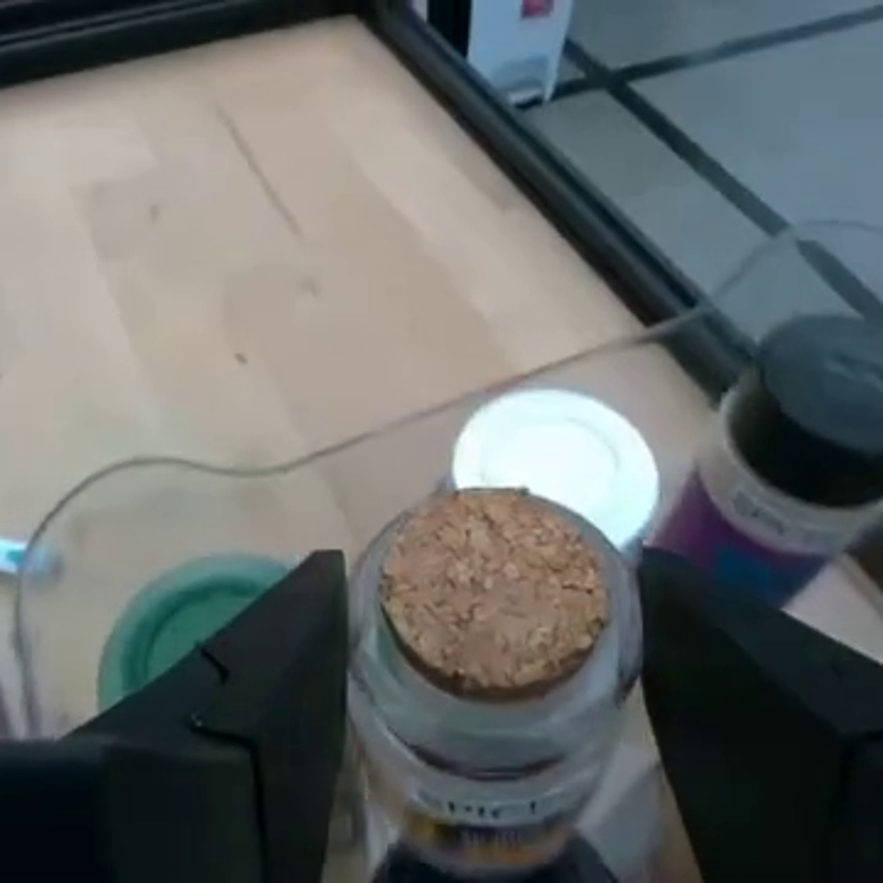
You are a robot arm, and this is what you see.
Input: If a depth map placed the cork lid at (499, 643) at the distance where the white lid at (555, 454) really is, would the mapped distance for the cork lid at (499, 643) be too low or too high?
Output: Too high.
Input: Cutting the print down the middle and keeping only the right piece, would you still have most of the black-capped bottle at (840, 403)?
Output: Yes.
Input: Measuring each object's horizontal distance from the right edge of the image, which is closer, the cork lid at (499, 643) or the black-capped bottle at (840, 403)?
Output: The black-capped bottle.
Input: Suppose the white lid at (555, 454) were placed in the cork lid at (499, 643)'s spot. Would it appear smaller in the camera image than it does now?
Output: No.
